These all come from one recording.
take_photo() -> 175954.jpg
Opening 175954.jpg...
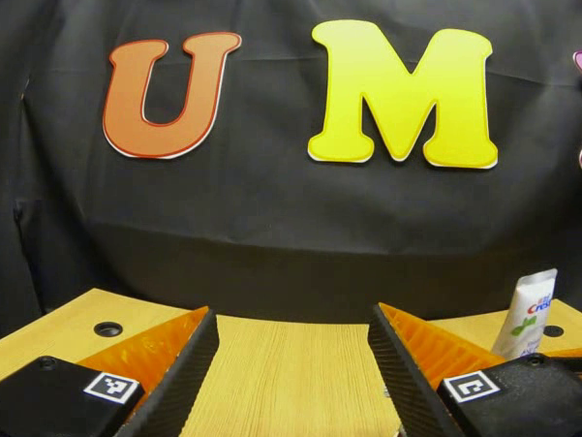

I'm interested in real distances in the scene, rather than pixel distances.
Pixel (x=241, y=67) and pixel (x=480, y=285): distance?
It's about 61.4 cm.

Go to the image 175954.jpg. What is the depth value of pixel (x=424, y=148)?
Somewhere near 44.5 cm.

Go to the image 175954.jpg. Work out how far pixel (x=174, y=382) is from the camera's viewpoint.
About 8.6 cm from the camera.

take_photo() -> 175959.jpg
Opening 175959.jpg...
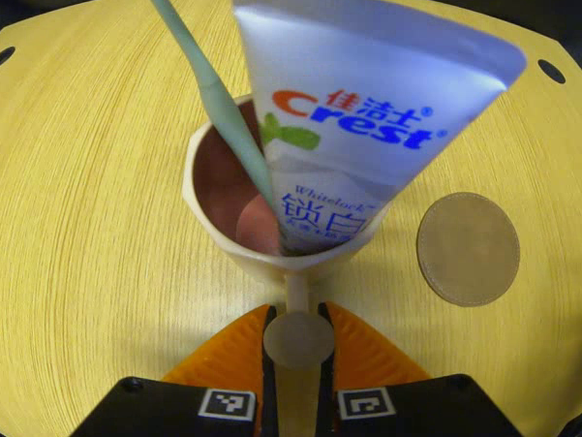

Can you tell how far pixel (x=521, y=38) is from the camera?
Maybe 28.9 cm.

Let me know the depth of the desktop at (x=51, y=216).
Approximately 22.3 cm.

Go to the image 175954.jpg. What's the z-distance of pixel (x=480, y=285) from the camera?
I'd estimate 46.7 cm.

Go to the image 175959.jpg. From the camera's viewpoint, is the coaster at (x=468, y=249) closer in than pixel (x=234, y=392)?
No.

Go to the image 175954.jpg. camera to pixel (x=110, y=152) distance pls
Pixel (x=110, y=152) sits about 48.8 cm away.

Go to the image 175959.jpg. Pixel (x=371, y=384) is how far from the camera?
The camera is 8.1 cm from pixel (x=371, y=384).

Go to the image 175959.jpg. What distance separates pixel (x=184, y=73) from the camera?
About 28.0 cm.

